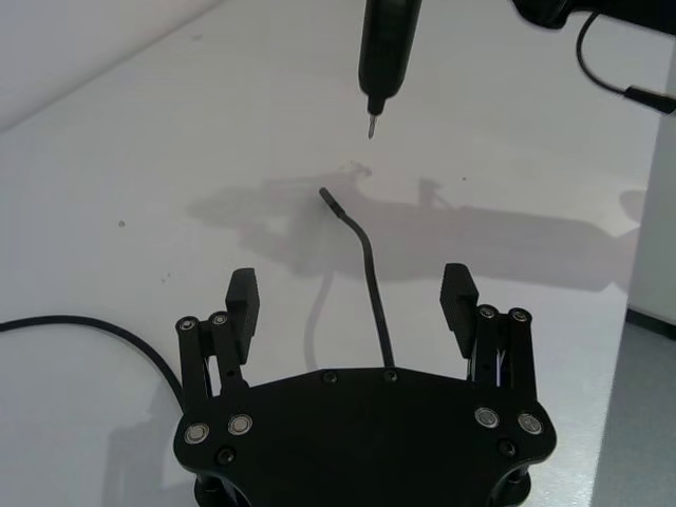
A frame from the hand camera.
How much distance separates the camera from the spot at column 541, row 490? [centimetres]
Close to 22.9 centimetres.
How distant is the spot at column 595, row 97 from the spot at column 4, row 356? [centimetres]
About 61.1 centimetres.
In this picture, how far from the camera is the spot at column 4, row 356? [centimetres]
25.8 centimetres from the camera.
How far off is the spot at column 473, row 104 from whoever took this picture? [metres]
Around 0.469 metres.
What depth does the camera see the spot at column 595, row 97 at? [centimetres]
It's about 48.6 centimetres away.
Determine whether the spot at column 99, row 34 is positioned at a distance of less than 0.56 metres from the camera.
Yes.
